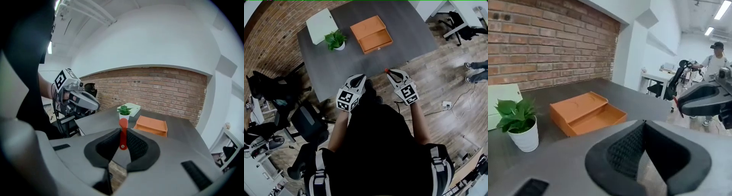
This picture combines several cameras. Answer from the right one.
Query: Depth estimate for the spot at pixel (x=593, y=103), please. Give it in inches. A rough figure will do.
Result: Its depth is about 22 inches.
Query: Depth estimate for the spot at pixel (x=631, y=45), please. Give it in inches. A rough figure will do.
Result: Depth: 45 inches.
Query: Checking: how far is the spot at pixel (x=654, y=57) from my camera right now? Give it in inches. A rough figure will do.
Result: About 98 inches from the camera.
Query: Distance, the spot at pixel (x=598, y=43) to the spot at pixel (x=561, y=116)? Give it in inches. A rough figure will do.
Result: That's roughly 34 inches.
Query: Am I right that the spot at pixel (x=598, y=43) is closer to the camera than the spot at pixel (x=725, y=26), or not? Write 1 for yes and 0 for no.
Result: 1
